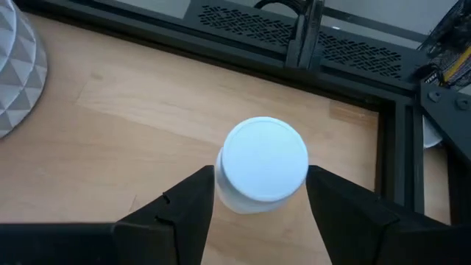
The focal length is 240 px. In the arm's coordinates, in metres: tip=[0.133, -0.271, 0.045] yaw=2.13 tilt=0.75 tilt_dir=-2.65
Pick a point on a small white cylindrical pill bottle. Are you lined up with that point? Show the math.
Small white cylindrical pill bottle: at (266, 159)
Going straight down, the gripper lands at: (259, 174)
Gap right in the image ~ 0.000 m
Gap up in the image ~ 0.002 m
Image right, in the arm's axes = (cos(yaw), sin(yaw)) = (cos(2.13), sin(2.13)) = (-0.531, 0.848)
Image up, in the arm's axes = (-sin(yaw), cos(yaw)) = (-0.848, -0.531)
Move = gap right * image right + gap up * image up = 0.000 * (-0.531, 0.848) + 0.002 * (-0.848, -0.531) = (-0.002, -0.001) m
Goal = tip + move = (0.133, -0.271) + (-0.002, -0.001) = (0.131, -0.272) m
Distance to move = sqrt((-0.002)**2 + (-0.001)**2) = 0.002 m
Lined up (within 0.02 m)? 0.002 < 0.02, so yes
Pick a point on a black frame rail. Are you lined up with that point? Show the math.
Black frame rail: at (295, 77)
Going straight down, the gripper lands at: (259, 174)
Gap right in the image ~ 0.036 m
Gap up in the image ~ 0.082 m
Image right, in the arm's axes = (cos(yaw), sin(yaw)) = (cos(2.13), sin(2.13)) = (-0.531, 0.848)
Image up, in the arm's axes = (-sin(yaw), cos(yaw)) = (-0.848, -0.531)
Move = gap right * image right + gap up * image up = 0.036 * (-0.531, 0.848) + 0.082 * (-0.848, -0.531) = (-0.089, -0.013) m
Goal = tip + move = (0.133, -0.271) + (-0.089, -0.013) = (0.044, -0.284) m
Distance to move = sqrt((-0.089)**2 + (-0.013)**2) = 0.090 m
Lined up (within 0.02 m)? 0.090 >= 0.02, so no
